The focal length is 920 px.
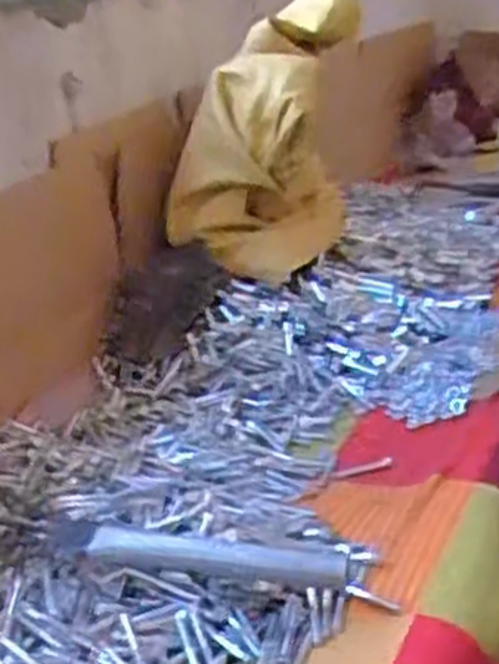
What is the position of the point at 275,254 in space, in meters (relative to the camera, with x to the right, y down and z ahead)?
(0.034, -0.099, 1.214)

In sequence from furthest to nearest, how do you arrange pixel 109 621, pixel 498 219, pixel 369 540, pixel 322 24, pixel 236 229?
pixel 498 219 → pixel 322 24 → pixel 236 229 → pixel 369 540 → pixel 109 621

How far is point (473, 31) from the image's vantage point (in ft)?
7.23

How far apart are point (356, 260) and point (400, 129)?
3.266 ft

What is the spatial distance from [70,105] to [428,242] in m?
0.67

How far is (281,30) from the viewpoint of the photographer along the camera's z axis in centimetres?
111.2

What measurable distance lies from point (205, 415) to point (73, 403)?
20.0cm

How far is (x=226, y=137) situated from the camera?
1.14 metres

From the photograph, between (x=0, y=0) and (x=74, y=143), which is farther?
(x=74, y=143)

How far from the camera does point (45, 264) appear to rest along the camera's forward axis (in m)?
1.02

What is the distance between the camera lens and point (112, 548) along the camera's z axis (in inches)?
25.50

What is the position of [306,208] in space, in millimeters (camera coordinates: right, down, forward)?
(76, -161, 1238)

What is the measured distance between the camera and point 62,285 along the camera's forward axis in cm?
102.8

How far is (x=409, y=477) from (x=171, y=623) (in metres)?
0.30

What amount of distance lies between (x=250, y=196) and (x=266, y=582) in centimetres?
62.5

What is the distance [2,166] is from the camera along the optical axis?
0.97 m

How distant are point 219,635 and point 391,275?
2.517 feet

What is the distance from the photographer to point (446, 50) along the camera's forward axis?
7.270ft

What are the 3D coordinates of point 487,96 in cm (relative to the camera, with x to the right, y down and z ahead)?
(57.3, -56.1, 225.9)

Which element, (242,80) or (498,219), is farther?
(498,219)

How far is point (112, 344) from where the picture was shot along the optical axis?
1.05 m

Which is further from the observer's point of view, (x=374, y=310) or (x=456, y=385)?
(x=374, y=310)

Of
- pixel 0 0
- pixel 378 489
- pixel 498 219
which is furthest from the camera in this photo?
pixel 498 219
